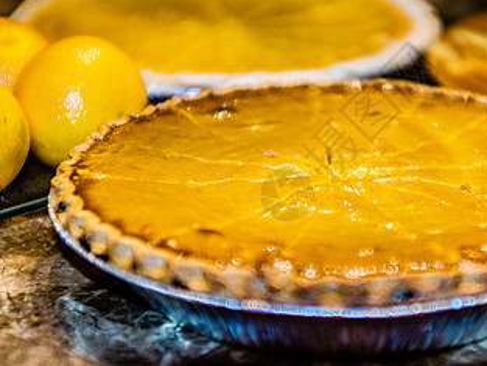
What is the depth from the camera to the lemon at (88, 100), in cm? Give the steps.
Edges: (30, 146), (141, 74)
Real size across the line of sight ≈ 6.2 cm
Size in the image = sqrt((141 - 30)^2 + (146 - 74)^2) = 132 px
Focal length ≈ 1530 px
Depth = focal length * real size / size in the image = 1530 * 6.2 / 132 = 71.9 cm
